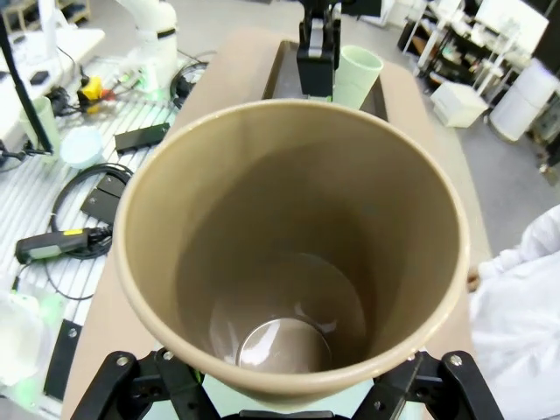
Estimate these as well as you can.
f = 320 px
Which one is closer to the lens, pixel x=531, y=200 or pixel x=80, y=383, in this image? Pixel x=80, y=383.
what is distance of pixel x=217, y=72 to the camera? 70 cm.
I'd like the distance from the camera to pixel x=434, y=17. 253 cm.
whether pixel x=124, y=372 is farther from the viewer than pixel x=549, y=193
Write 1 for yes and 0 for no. 0
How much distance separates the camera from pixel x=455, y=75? 249 cm.
